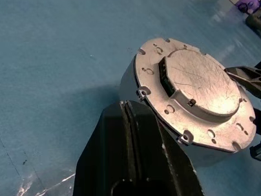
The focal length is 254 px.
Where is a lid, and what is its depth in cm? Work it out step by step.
Pixel: (194, 90)
Edges: (144, 43), (243, 149)
Span in pixels = √((243 − 144)² + (149 − 43)²) = 145 px
Physical span ≈ 8.8 cm
Depth = focal length × physical span ÷ span in pixels = 254 × 8.8 ÷ 145 = 15.4 cm
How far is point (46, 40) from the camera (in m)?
0.22
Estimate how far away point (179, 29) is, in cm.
43.3
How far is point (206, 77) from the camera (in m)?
0.16
